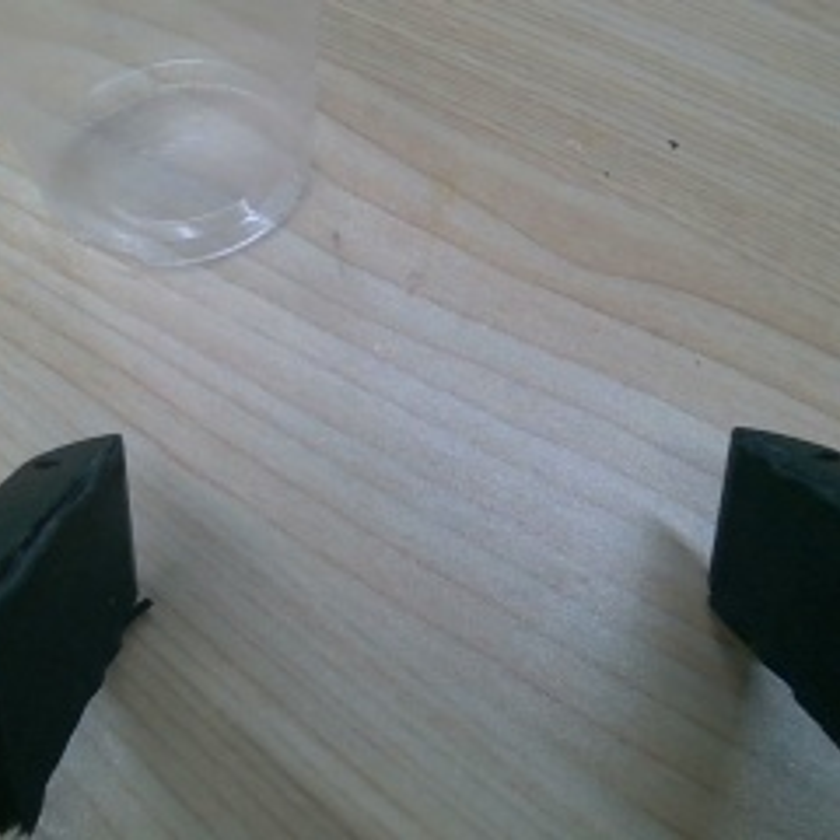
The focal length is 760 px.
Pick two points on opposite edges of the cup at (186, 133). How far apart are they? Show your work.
Physical size ≈ 4.6 cm
Edges: (8, 133), (309, 133)
Apparent size = 309 - 8 = 301 px
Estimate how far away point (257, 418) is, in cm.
11.6
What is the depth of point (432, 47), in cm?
15.8
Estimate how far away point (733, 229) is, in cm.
13.3
